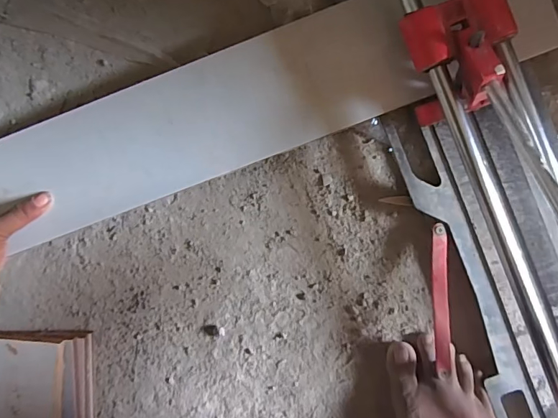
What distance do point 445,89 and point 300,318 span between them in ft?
0.878

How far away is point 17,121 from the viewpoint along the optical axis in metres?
0.468

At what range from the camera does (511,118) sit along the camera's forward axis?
32.0cm

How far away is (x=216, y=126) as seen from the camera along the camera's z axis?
42.2 cm

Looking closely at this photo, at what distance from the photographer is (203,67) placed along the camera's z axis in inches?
16.17

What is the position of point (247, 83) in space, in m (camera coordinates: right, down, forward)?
(-0.031, -0.123, 0.416)

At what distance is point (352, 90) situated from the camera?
41.0 cm

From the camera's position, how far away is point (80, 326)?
48.7 cm

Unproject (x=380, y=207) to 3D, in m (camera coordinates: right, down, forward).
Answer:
(0.104, -0.003, 0.446)

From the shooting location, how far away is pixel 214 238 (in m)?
0.464

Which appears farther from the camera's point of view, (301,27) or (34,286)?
(34,286)

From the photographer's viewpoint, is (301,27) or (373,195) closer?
(301,27)

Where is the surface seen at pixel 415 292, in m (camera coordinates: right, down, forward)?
(0.140, 0.084, 0.455)

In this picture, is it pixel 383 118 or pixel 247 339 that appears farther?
pixel 247 339

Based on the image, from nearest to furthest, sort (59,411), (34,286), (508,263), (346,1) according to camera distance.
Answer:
(508,263) → (346,1) → (59,411) → (34,286)

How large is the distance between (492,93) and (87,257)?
0.426 m

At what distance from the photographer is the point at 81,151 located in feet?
1.407

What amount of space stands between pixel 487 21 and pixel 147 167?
1.090 feet

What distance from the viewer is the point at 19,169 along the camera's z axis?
441 millimetres

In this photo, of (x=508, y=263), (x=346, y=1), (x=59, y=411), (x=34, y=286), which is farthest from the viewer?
(x=34, y=286)

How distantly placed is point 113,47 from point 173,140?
12.3 centimetres

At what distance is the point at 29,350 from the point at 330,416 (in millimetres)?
305

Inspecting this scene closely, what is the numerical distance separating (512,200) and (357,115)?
169 millimetres
